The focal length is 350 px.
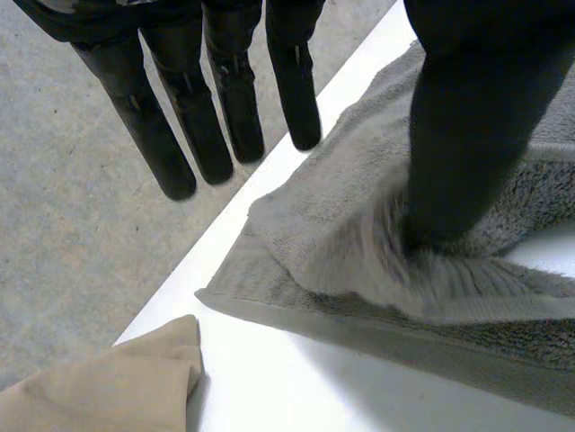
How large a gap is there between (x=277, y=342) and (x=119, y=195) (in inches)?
18.32

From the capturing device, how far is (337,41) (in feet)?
2.513

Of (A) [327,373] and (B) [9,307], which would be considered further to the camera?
(B) [9,307]

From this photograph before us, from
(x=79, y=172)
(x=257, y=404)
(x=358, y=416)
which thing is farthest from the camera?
(x=79, y=172)

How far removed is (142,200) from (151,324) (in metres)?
0.219

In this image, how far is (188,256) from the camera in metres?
0.661

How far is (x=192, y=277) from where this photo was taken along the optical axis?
0.566 m

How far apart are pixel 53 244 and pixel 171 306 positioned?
231 millimetres

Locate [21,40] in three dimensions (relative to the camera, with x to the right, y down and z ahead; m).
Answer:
(-0.412, -0.276, 0.541)

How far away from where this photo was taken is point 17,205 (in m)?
0.559

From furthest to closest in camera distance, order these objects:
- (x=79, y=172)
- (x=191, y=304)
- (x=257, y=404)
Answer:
(x=79, y=172) → (x=191, y=304) → (x=257, y=404)

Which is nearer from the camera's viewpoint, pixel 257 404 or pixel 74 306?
pixel 257 404

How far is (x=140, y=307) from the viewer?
2.136 ft

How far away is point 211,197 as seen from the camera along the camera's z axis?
0.686 m

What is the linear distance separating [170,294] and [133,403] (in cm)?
36.7

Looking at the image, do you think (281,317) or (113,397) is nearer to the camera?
(113,397)

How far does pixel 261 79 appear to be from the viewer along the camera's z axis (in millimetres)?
706

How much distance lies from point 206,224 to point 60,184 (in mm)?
252

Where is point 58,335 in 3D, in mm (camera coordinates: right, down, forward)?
(-395, 200, 601)

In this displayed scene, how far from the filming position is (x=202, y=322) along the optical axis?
38.8cm

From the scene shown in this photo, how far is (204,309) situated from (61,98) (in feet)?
1.430

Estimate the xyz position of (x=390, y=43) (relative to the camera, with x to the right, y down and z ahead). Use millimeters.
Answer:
(182, -312, 624)

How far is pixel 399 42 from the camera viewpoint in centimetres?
58.5
